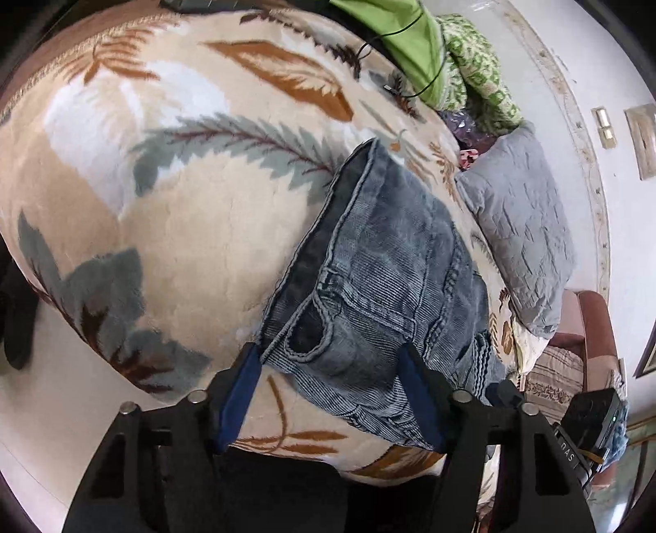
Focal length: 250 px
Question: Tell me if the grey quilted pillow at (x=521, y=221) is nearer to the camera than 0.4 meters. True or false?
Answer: false

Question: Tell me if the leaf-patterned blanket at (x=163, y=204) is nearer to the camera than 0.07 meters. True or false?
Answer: false

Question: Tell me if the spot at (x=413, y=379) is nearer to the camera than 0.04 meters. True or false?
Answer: false

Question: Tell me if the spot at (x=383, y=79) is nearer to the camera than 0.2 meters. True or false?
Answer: false

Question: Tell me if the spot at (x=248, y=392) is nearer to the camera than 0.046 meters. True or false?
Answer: false

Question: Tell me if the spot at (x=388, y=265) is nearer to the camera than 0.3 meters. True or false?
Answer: true

